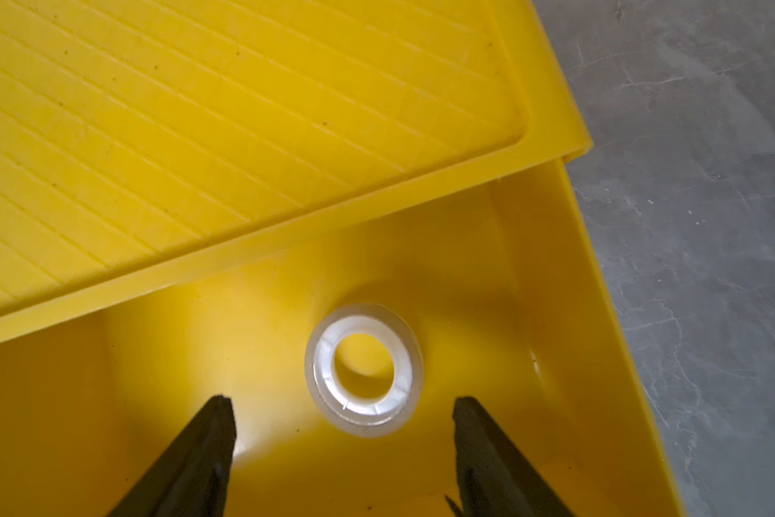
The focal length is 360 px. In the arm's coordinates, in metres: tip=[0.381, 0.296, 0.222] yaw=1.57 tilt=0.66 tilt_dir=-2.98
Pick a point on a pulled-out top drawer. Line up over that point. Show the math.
Pulled-out top drawer: pixel (199, 332)
Going straight down, the gripper lands at: (354, 370)
Error right in the picture ≈ -0.069 m
Error up in the picture ≈ 0.011 m
Picture right, in the arm's axes = (cos(yaw), sin(yaw)) = (cos(1.57), sin(1.57)) = (0.001, 1.000)
Picture up, in the arm's axes = (-sin(yaw), cos(yaw)) = (-1.000, 0.001)
Move = error right × picture right + error up × picture up = -0.069 × (0.001, 1.000) + 0.011 × (-1.000, 0.001) = (-0.011, -0.069) m
Target = tip + move = (0.381, 0.296) + (-0.011, -0.069) = (0.370, 0.227) m
Length of the move = √((-0.011)² + (-0.069)²) = 0.070 m
Lined up to begin with (within 0.02 m)? 0.070 ≥ 0.02, so no
